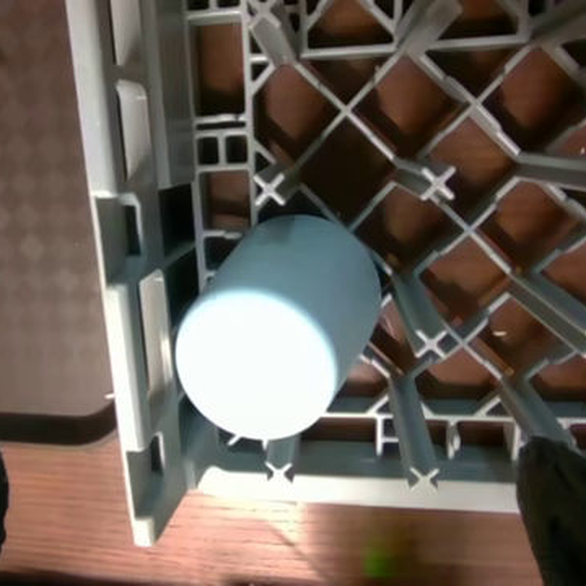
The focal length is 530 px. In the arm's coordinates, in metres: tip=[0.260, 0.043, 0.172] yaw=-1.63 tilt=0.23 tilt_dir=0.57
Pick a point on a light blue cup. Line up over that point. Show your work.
Light blue cup: at (280, 326)
Where the gripper would land: (284, 342)
Error right in the image: about -0.001 m
Error up in the image: about 0.005 m
Image right, in the arm's axes = (cos(yaw), sin(yaw)) = (cos(-1.63), sin(-1.63)) = (-0.059, -0.998)
Image up, in the arm's axes = (-sin(yaw), cos(yaw)) = (0.998, -0.059)
Move = error right * image right + error up * image up = -0.001 * (-0.059, -0.998) + 0.005 * (0.998, -0.059) = (0.005, 0.001) m
New position = tip + move = (0.260, 0.043) + (0.005, 0.001) = (0.265, 0.044) m
Distance to move = sqrt(0.005^2 + 0.001^2) = 0.005 m
Lined up already (within 0.02 m)? 0.005 < 0.02, so yes
